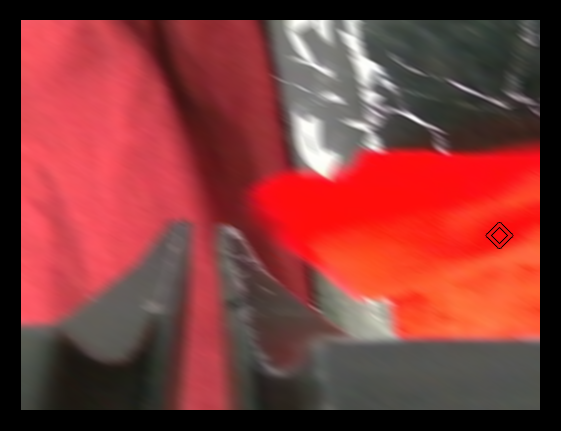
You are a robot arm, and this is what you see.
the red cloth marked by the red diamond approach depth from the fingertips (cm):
1.1
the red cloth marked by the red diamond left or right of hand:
right
